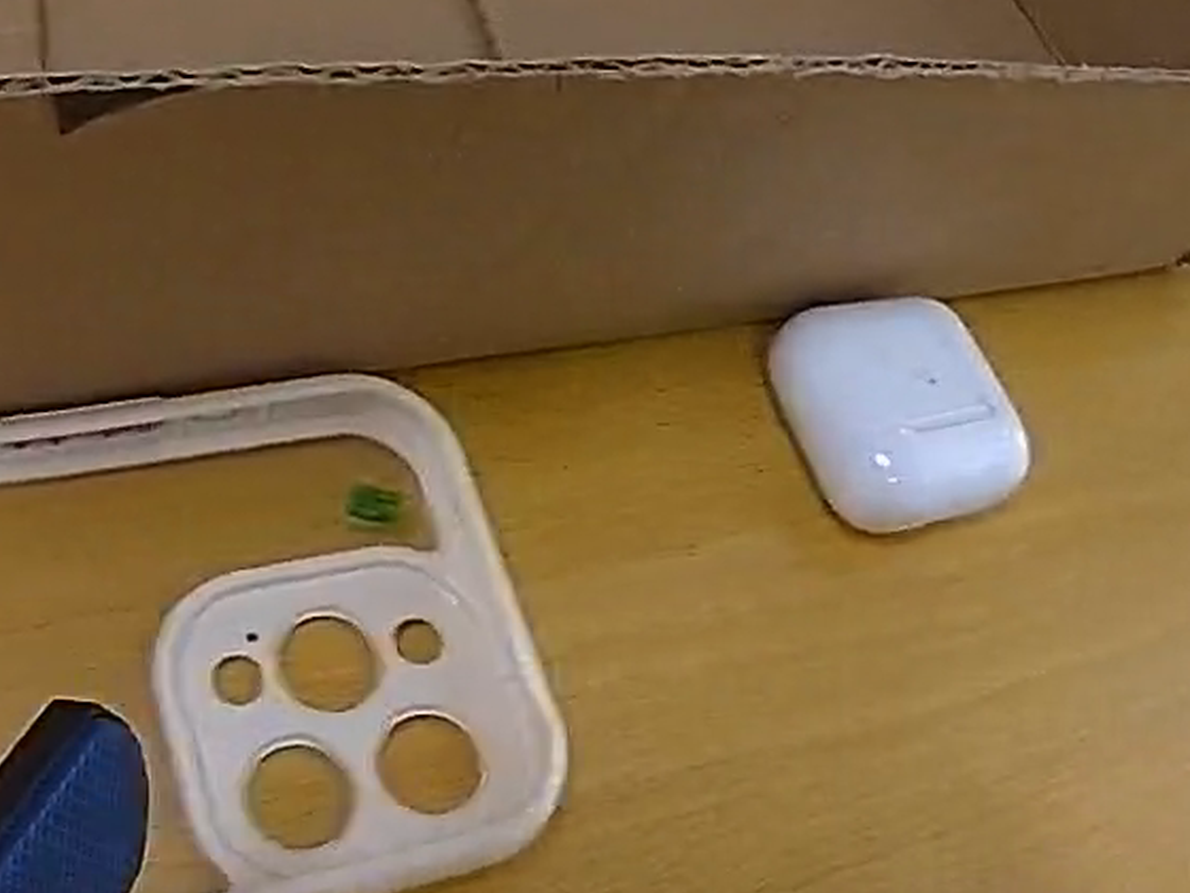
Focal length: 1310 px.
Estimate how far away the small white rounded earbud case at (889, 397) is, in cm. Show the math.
Physical span: about 4.2 cm
Opposite edges: (843, 305), (951, 521)
Span in pixels = sqrt((951 - 843)^2 + (521 - 305)^2) = 241 px
Depth = focal length * physical span / span in pixels = 1310 * 4.2 / 241 = 22.8 cm
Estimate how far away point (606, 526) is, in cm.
20.7
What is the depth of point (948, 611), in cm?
22.3
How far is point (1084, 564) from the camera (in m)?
0.243
